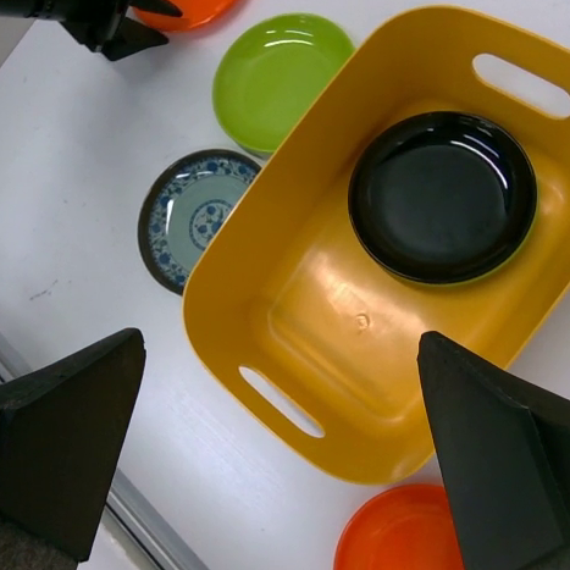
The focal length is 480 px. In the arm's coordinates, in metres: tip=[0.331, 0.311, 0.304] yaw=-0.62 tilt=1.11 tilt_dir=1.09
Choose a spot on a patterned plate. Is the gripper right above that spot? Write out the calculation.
Patterned plate: at (195, 193)
Where the gripper would land: (382, 370)
Offset right in the picture ≈ -0.181 m
Offset up in the picture ≈ 0.178 m
Picture right, in the arm's axes = (cos(yaw), sin(yaw)) = (cos(-0.62), sin(-0.62)) = (0.814, -0.581)
Picture up, in the arm's axes = (-sin(yaw), cos(yaw)) = (0.581, 0.814)
Move = offset right × picture right + offset up × picture up = -0.181 × (0.814, -0.581) + 0.178 × (0.581, 0.814) = (-0.044, 0.250) m
Target = tip + move = (0.331, 0.311) + (-0.044, 0.250) = (0.287, 0.561) m
Length of the move = √((-0.044)² + 0.250²) = 0.254 m
Lined up (within 0.02 m)? 0.254 ≥ 0.02, so no
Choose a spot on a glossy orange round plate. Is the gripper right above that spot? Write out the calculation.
Glossy orange round plate: at (402, 532)
Where the gripper would land: (382, 370)
Offset right in the picture ≈ 0.012 m
Offset up in the picture ≈ -0.128 m
Picture right, in the arm's axes = (cos(yaw), sin(yaw)) = (cos(-0.62), sin(-0.62)) = (0.814, -0.581)
Picture up, in the arm's axes = (-sin(yaw), cos(yaw)) = (0.581, 0.814)
Move = offset right × picture right + offset up × picture up = 0.012 × (0.814, -0.581) + (-0.128) × (0.581, 0.814) = (-0.065, -0.111) m
Target = tip + move = (0.331, 0.311) + (-0.065, -0.111) = (0.266, 0.200) m
Length of the move = √((-0.065)² + (-0.111)²) = 0.129 m
Lined up (within 0.02 m)? 0.129 ≥ 0.02, so no
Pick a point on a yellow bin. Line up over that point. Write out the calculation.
Yellow bin: at (288, 300)
Where the gripper would land: (382, 370)
Offset right in the picture ≈ -0.083 m
Offset up in the picture ≈ 0.063 m
Picture right, in the arm's axes = (cos(yaw), sin(yaw)) = (cos(-0.62), sin(-0.62)) = (0.814, -0.581)
Picture up, in the arm's axes = (-sin(yaw), cos(yaw)) = (0.581, 0.814)
Move = offset right × picture right + offset up × picture up = -0.083 × (0.814, -0.581) + 0.063 × (0.581, 0.814) = (-0.031, 0.100) m
Target = tip + move = (0.331, 0.311) + (-0.031, 0.100) = (0.300, 0.411) m
Length of the move = √((-0.031)² + 0.100²) = 0.105 m
Lined up before the move (within 0.02 m)? 0.105 ≥ 0.02, so no
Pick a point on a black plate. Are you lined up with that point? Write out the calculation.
Black plate: at (442, 189)
Where the gripper would land: (382, 370)
Offset right in the picture ≈ 0.059 m
Offset up in the picture ≈ 0.150 m
Picture right, in the arm's axes = (cos(yaw), sin(yaw)) = (cos(-0.62), sin(-0.62)) = (0.814, -0.581)
Picture up, in the arm's axes = (-sin(yaw), cos(yaw)) = (0.581, 0.814)
Move = offset right × picture right + offset up × picture up = 0.059 × (0.814, -0.581) + 0.150 × (0.581, 0.814) = (0.135, 0.088) m
Target = tip + move = (0.331, 0.311) + (0.135, 0.088) = (0.466, 0.399) m
Length of the move = √(0.135² + 0.088²) = 0.161 m
Lined up (within 0.02 m)? 0.161 ≥ 0.02, so no
